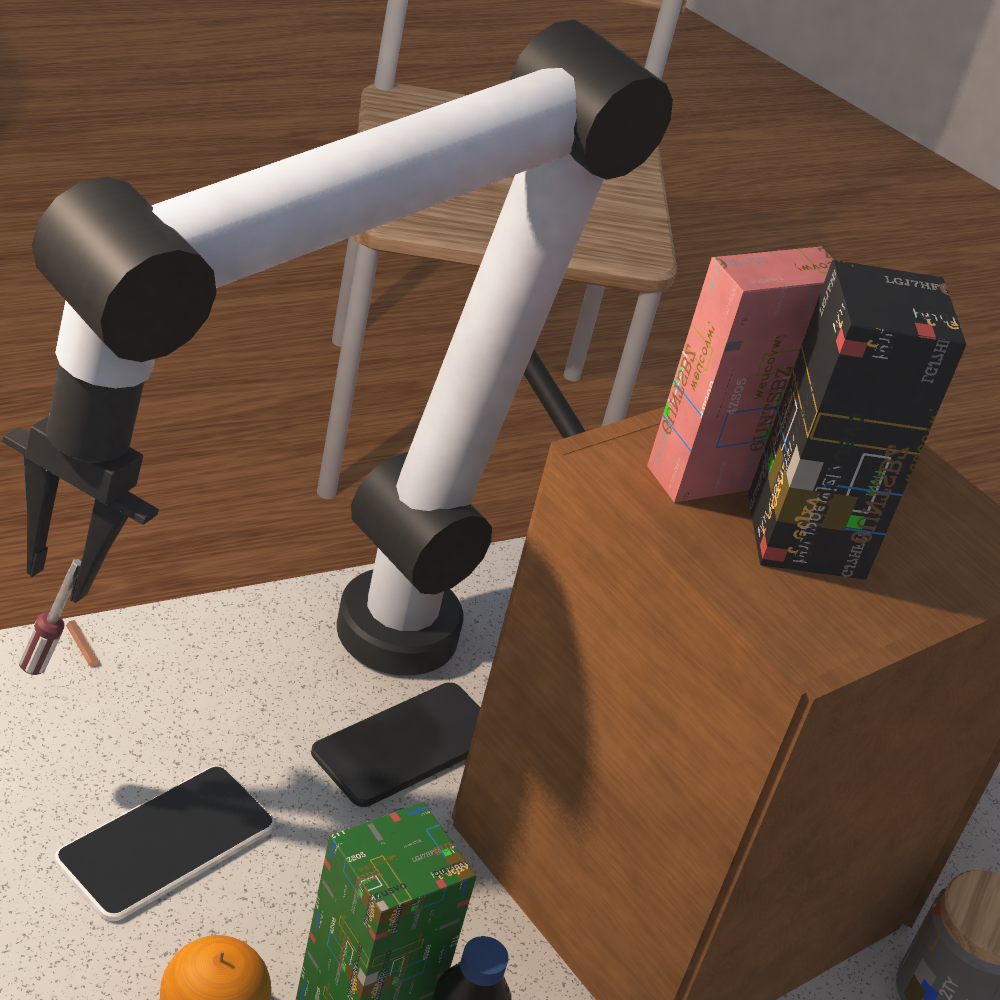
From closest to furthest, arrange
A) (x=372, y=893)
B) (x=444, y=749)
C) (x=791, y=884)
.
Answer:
(x=372, y=893) → (x=791, y=884) → (x=444, y=749)

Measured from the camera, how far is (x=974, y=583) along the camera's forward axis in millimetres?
1246

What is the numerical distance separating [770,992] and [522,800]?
0.236 metres

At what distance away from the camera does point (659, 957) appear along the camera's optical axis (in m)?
1.327

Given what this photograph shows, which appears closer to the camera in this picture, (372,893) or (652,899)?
(372,893)

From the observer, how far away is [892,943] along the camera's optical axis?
150.5 cm

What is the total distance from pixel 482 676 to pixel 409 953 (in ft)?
1.402

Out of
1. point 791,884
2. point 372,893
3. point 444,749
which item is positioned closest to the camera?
point 372,893

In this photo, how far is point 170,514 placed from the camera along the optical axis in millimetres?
2652

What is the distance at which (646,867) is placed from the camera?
1311 mm

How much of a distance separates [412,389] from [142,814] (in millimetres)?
1592

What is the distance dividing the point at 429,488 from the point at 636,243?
1102 mm

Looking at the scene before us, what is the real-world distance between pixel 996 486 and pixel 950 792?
1.780 metres

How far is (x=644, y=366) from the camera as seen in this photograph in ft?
10.346

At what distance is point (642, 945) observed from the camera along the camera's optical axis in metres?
1.340

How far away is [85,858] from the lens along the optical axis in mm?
1409

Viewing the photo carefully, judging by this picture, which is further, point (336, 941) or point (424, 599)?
point (424, 599)

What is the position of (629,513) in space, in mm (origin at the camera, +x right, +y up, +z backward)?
(84, -9, -1233)

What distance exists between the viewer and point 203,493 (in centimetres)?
269.9

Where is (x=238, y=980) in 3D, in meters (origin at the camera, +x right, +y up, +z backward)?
(-0.177, -0.325, -1.284)

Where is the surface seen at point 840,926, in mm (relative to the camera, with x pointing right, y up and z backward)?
(256, -320, -1425)

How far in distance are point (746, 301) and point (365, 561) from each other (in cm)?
155.5

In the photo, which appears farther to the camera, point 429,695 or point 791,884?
point 429,695
